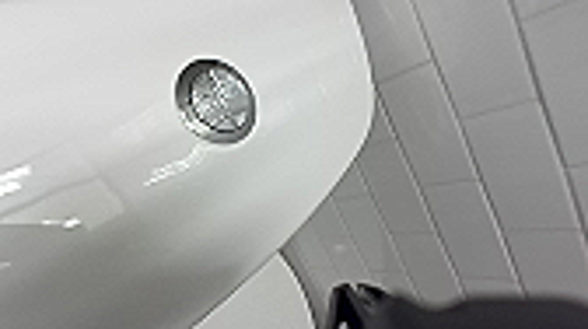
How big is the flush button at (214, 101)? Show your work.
Real size ~ 5.3 cm
Opposite edges: (176, 101), (253, 101)
Size in pixels = 253 - 176 = 77 px
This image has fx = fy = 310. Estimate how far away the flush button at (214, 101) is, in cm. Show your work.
Depth = focal length * real size / size in pixels = 310 * 5.3 / 77 = 21.3 cm
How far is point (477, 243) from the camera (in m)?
0.413
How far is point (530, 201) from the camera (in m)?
0.350
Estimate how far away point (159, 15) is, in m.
0.190
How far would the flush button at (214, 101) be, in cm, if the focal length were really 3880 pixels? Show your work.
Depth = focal length * real size / size in pixels = 3880 * 5.3 / 77 = 267.1 cm
